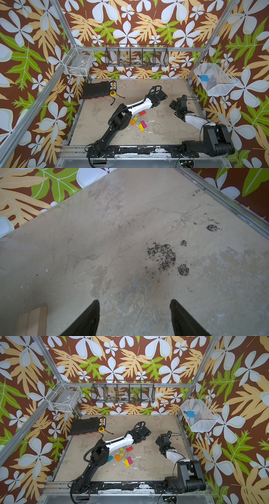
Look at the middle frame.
How far is the planks at (x=33, y=322) from the end effector fingertips? Roughly is fine. about 9 inches
